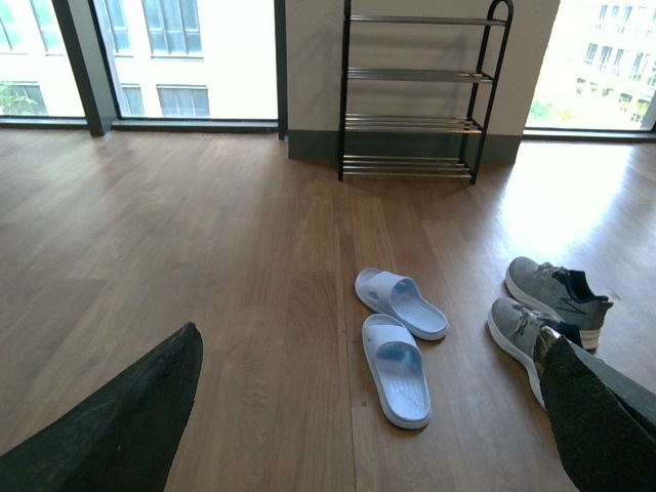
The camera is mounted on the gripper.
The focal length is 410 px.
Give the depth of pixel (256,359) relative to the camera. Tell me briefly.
About 0.75 meters.
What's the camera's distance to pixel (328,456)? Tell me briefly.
Somewhere near 0.60 meters.
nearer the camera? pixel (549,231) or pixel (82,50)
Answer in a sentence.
Pixel (549,231) is closer.
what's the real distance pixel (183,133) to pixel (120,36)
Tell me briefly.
0.52 meters or so.
